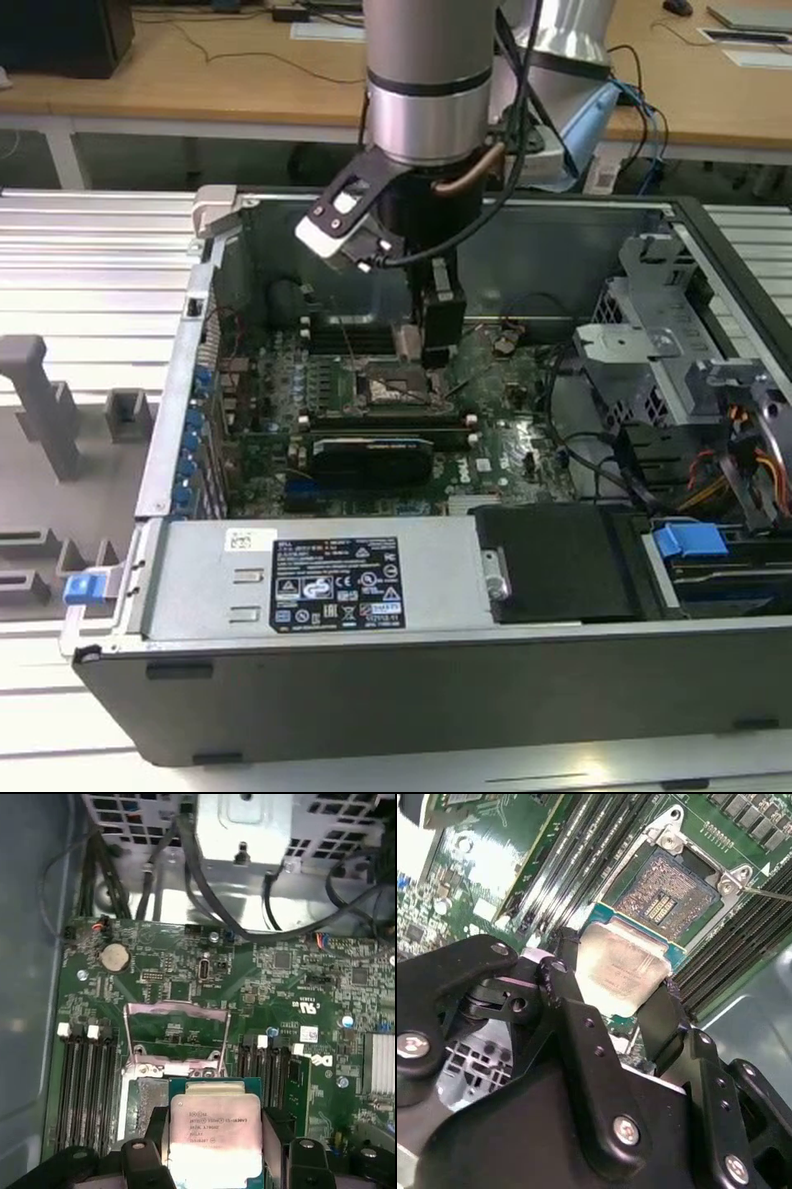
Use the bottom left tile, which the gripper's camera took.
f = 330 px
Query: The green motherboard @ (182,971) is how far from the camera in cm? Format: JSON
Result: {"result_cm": 24.2}
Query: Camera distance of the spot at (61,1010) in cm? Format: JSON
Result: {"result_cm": 23.8}
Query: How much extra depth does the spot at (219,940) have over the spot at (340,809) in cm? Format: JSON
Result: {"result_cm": 4.6}
